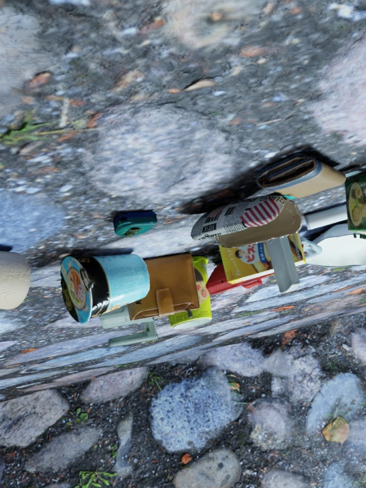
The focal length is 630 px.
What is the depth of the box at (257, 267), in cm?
119.0
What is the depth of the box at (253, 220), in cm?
91.3
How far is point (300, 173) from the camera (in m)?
0.85
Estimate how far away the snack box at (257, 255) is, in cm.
108.2
